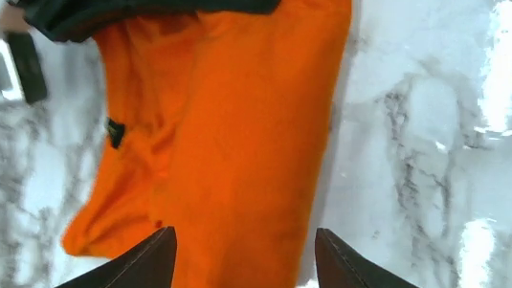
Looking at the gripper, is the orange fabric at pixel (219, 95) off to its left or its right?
left
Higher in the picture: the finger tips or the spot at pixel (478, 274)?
the finger tips
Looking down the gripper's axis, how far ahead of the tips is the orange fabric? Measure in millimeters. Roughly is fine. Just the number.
84
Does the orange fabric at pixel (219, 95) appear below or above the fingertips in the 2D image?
above
